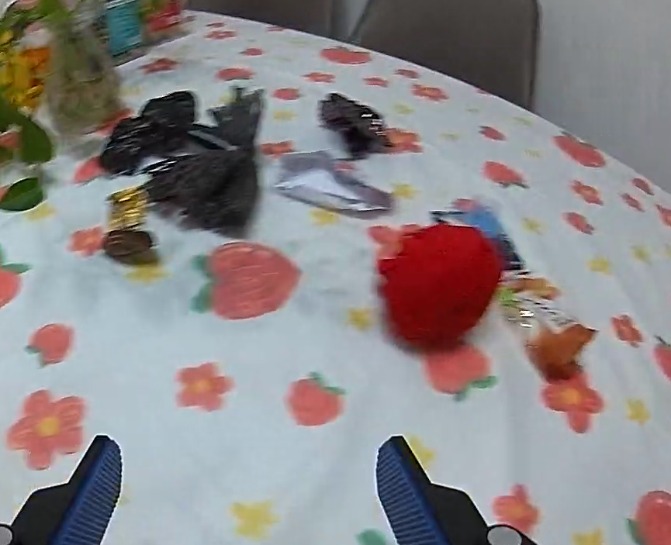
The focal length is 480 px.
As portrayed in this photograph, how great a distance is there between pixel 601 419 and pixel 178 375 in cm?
30.0

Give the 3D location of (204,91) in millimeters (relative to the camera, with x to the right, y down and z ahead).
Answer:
(-159, -236, 566)

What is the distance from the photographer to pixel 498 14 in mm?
934

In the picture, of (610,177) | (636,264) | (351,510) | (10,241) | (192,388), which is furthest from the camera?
(610,177)

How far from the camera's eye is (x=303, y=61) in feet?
2.184

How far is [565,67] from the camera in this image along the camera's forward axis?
0.979 m

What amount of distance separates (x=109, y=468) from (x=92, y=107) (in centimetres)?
48.6

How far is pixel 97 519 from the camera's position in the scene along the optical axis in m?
0.085

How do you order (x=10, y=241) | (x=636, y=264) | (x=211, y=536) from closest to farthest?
(x=211, y=536) → (x=10, y=241) → (x=636, y=264)

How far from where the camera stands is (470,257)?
284 mm

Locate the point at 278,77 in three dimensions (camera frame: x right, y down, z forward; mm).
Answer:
(-68, -267, 611)

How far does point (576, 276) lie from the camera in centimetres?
40.2

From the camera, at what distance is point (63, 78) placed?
43.1 centimetres

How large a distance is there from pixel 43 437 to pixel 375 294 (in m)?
0.248

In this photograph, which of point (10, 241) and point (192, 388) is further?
point (10, 241)

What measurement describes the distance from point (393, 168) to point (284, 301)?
0.692ft

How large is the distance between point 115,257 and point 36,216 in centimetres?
11.0

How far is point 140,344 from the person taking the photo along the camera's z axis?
0.966 feet

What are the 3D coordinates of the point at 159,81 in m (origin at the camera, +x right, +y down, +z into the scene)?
(-0.229, -0.268, 0.586)

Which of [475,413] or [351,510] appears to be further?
[475,413]

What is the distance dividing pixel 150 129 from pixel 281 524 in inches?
14.75

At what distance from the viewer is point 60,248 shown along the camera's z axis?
348 millimetres

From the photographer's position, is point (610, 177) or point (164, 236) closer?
point (164, 236)
